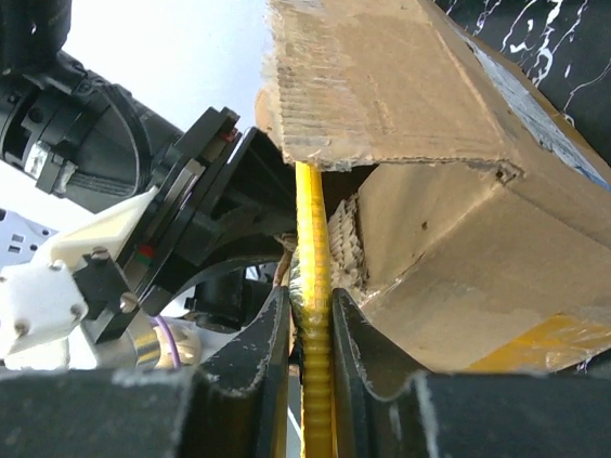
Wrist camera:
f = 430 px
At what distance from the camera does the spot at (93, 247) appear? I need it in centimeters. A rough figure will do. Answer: It's about 14 cm away.
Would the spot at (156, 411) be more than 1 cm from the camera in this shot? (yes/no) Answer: yes
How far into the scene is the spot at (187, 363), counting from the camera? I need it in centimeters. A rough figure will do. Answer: Its depth is about 74 cm.
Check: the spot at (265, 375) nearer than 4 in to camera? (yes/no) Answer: yes
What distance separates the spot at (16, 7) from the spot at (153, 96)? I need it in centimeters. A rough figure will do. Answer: That's roughly 58 cm.
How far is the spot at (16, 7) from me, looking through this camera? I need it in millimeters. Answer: About 150 mm.
